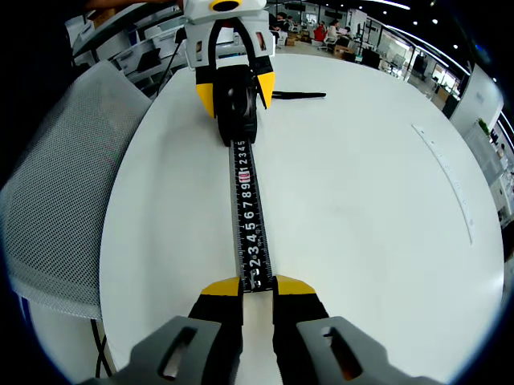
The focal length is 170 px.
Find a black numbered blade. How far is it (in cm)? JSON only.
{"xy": [255, 274], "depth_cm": 11.5}
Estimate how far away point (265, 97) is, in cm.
17.9
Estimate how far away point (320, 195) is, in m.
0.160
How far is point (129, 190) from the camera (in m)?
0.170
